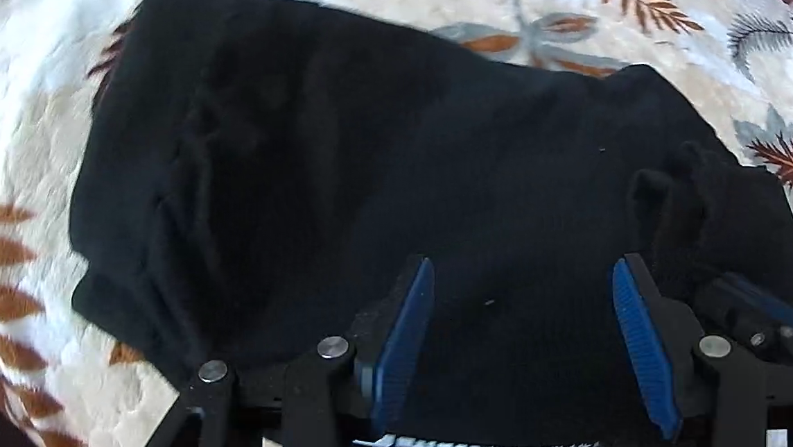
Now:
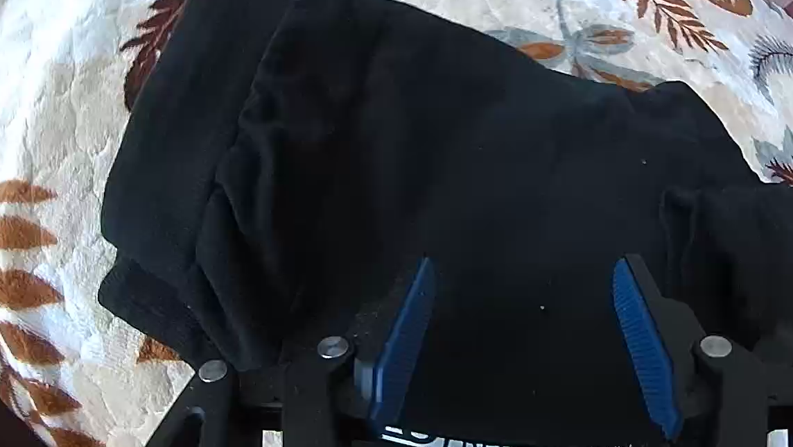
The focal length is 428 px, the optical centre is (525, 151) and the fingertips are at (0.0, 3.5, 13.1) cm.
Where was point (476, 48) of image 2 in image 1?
[413, 47]
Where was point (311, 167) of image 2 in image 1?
[249, 174]
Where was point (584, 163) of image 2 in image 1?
[534, 155]
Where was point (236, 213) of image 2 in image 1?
[179, 222]
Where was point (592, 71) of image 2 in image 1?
[550, 61]
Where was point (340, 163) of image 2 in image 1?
[277, 169]
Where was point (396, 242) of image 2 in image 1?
[337, 243]
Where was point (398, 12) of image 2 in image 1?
[329, 19]
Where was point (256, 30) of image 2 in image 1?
[191, 48]
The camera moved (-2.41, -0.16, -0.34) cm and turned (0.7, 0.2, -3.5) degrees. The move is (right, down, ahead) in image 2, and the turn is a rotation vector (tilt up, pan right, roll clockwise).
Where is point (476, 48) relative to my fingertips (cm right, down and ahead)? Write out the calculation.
In image 1: (413, 47)
Lens distortion: small
Corrected for the turn = (413, 47) rotated by (-0.7, -0.2, 3.5) degrees = (418, 46)
Disparity in x = 418 - 476 = -58 px
Pixels from centre = 418 - 525 = -107 px
Depth = (focal length * move right - pixels from centre * move ahead) / disparity = (428 * (-2.41) - (-107) * (-0.34)) / (-58) = (-1031.48 - 36.38) / (-58) = -1067.86 / (-58) = 18.4 cm
Right of the camera = (x - centre x) * depth / focal length = (476 - 525) * 18.4 / 428 = -2.1 cm
Down from the camera = (y - centre y) * depth / focal length = (48 - 151) * 18.4 / 428 = -4.4 cm
From the fingertips = (right, down, depth) - fingertips = (-2.1, -4.4, 18.4) - (0.0, 3.5, 13.1) = (-2.1, -7.9, 5.3) cm
Between the fingers? no
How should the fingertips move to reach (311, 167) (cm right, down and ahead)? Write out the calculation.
In image 1: (249, 174)
Lens distortion: too large to triangulate
Depth by eye ~ 11.9 cm
Right of the camera ~ -6.5 cm
Down from the camera ~ 0.5 cm
From the fingertips = (right, down, depth) - fingertips = (-6.5, 0.5, 11.9) - (0.0, 3.5, 13.1) = (-6.5, -3.0, -1.2) cm
Between the fingers? no
